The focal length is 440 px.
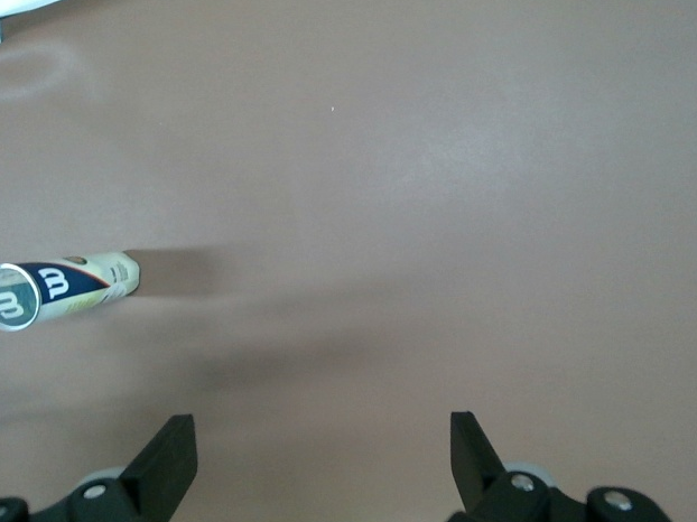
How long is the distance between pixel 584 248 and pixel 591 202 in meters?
0.065

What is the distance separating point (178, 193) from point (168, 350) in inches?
9.86

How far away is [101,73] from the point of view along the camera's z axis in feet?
2.156

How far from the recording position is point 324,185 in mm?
641

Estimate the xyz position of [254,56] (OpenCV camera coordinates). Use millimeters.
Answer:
(-136, -298, 632)

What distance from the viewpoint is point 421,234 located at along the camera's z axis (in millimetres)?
633

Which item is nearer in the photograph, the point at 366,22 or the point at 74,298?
the point at 74,298

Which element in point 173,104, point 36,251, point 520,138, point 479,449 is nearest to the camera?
point 479,449

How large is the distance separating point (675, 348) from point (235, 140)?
70.7cm

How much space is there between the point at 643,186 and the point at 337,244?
17.17 inches

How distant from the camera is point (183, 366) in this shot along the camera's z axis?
0.695m

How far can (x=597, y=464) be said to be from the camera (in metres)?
0.641

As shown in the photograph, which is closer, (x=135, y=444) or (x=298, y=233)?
(x=298, y=233)

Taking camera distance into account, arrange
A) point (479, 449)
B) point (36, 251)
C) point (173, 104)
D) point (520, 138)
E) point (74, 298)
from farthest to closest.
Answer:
point (36, 251)
point (173, 104)
point (520, 138)
point (74, 298)
point (479, 449)

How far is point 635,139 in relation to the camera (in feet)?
1.926

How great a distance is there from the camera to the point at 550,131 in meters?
0.599

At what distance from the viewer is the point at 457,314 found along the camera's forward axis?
640mm

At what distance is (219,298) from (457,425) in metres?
0.589

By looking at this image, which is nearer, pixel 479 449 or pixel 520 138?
pixel 479 449

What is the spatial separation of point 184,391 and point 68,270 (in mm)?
266

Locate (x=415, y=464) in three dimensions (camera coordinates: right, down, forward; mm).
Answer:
(104, 318, 672)

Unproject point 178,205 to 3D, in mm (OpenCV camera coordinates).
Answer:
(-261, -85, 668)

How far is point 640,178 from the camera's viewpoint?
0.592 meters
